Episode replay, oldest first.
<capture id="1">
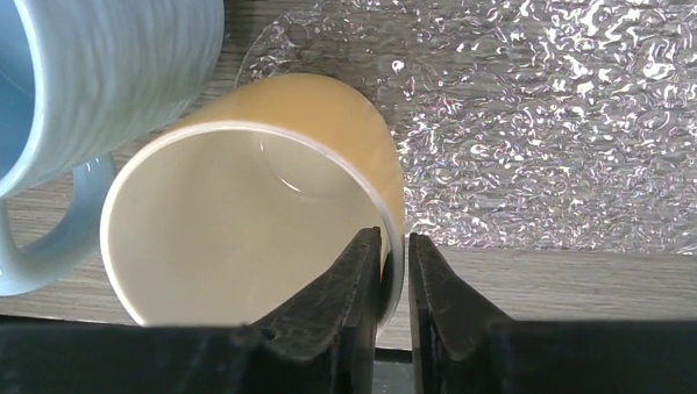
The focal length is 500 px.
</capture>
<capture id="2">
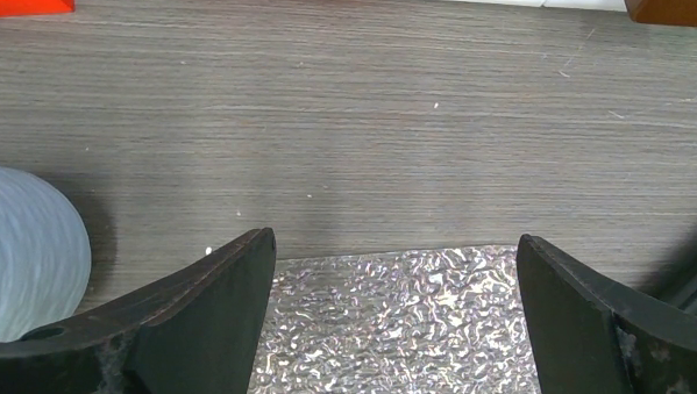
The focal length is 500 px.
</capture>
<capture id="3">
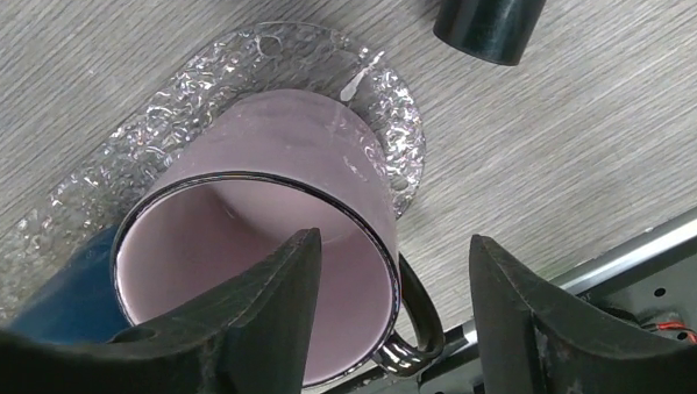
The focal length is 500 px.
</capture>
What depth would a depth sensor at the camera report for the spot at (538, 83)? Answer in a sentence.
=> The estimated depth of the spot at (538, 83) from the camera is 21.2 centimetres.
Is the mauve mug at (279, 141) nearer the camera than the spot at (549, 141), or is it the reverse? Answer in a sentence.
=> Comparing how far the mauve mug at (279, 141) and the spot at (549, 141) are from the camera, the nearer is the mauve mug at (279, 141).
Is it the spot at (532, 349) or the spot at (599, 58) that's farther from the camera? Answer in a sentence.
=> Comparing the spot at (532, 349) with the spot at (599, 58), the object at greater depth is the spot at (599, 58).
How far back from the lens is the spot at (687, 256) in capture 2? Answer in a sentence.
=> The distance between the lens and the spot at (687, 256) in capture 2 is 33.3 centimetres.
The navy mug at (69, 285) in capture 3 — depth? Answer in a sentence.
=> Measured from the camera, the navy mug at (69, 285) in capture 3 is 20.8 centimetres away.
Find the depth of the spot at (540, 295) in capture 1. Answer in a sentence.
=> The range from the camera to the spot at (540, 295) in capture 1 is 25.1 centimetres.
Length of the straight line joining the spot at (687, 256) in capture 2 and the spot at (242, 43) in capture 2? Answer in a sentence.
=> The straight-line distance between the spot at (687, 256) in capture 2 and the spot at (242, 43) in capture 2 is 33.9 centimetres.
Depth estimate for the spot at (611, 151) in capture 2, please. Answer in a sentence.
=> The estimated depth of the spot at (611, 151) in capture 2 from the camera is 33.6 centimetres.
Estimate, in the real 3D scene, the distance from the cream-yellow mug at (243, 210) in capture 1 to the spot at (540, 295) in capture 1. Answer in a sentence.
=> Measured in 3D, the distance from the cream-yellow mug at (243, 210) in capture 1 to the spot at (540, 295) in capture 1 is 15.7 centimetres.
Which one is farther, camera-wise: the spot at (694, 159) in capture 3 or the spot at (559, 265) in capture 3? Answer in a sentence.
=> Of the spot at (694, 159) in capture 3 and the spot at (559, 265) in capture 3, the more distant from the viewpoint is the spot at (559, 265) in capture 3.
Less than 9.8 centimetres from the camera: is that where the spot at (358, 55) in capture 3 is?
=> no
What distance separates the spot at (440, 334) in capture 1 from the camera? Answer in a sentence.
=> The distance between the lens and the spot at (440, 334) in capture 1 is 7.6 centimetres.
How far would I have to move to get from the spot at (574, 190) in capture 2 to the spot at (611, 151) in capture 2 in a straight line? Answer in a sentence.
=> Measured in 3D, the distance from the spot at (574, 190) in capture 2 to the spot at (611, 151) in capture 2 is 4.0 centimetres.
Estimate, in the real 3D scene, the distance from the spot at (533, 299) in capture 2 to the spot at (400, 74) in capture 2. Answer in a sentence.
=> The distance of the spot at (533, 299) in capture 2 from the spot at (400, 74) in capture 2 is about 23.3 centimetres.
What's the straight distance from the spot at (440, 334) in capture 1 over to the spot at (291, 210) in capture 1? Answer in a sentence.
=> The real-world distance between the spot at (440, 334) in capture 1 and the spot at (291, 210) in capture 1 is approximately 13.6 centimetres.
